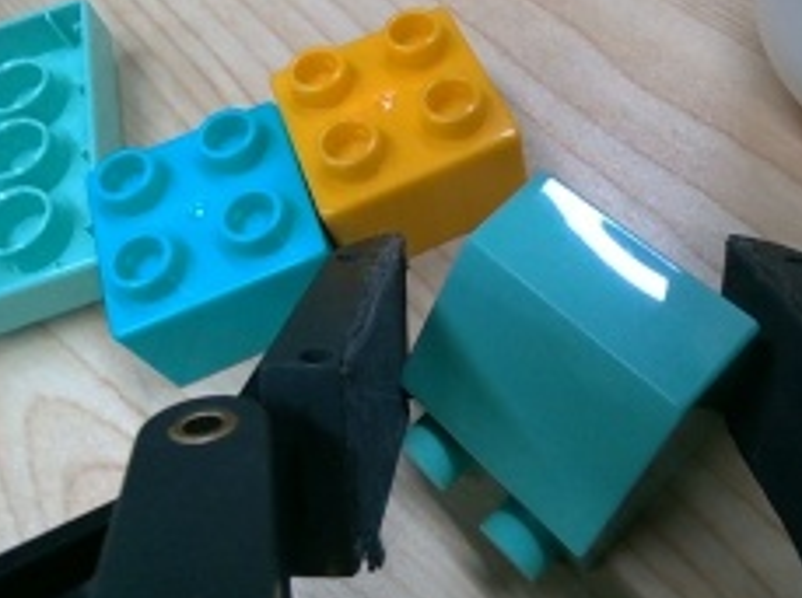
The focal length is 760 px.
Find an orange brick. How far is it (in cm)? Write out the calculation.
Location: (401, 117)
Endpoints: (364, 38), (447, 238)
Size in the image = √((447 − 364)² + (238 − 38)²) = 217 px
Actual size ≈ 3.5 cm
Depth = focal length × actual size ÷ size in the image = 760 × 3.5 ÷ 217 = 12.3 cm
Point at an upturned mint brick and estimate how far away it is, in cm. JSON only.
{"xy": [8, 169], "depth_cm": 13.6}
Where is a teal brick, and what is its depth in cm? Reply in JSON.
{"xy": [569, 361], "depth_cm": 7.7}
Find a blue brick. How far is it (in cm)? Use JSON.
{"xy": [190, 229], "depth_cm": 11.0}
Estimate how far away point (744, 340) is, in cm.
7.7
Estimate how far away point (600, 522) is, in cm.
7.8
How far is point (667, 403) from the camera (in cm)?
7.3
